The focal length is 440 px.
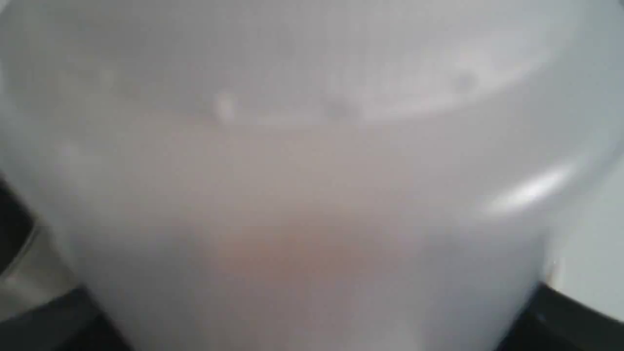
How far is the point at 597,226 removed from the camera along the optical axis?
0.322 m

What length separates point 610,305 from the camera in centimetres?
28.6

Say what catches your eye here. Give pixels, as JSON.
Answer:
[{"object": "bottle", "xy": [312, 161]}]

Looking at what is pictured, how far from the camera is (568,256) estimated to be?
30.5cm

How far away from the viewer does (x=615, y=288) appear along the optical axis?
29.4cm
